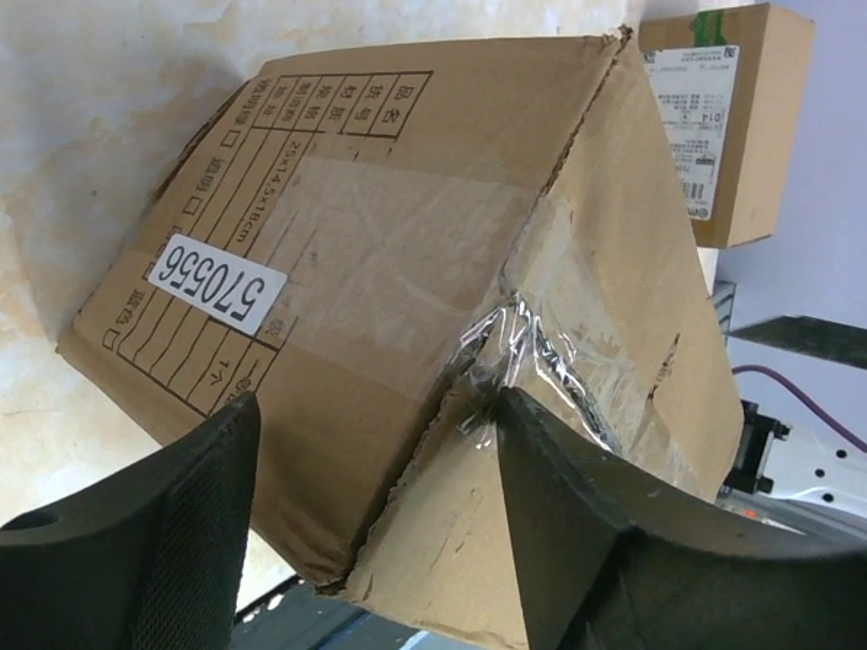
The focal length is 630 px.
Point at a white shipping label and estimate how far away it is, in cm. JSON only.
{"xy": [690, 71], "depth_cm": 48.6}
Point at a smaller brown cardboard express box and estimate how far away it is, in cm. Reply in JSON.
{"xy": [433, 183], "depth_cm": 15.9}
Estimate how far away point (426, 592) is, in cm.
14.6
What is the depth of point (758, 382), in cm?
83.0
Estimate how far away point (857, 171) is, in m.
0.682
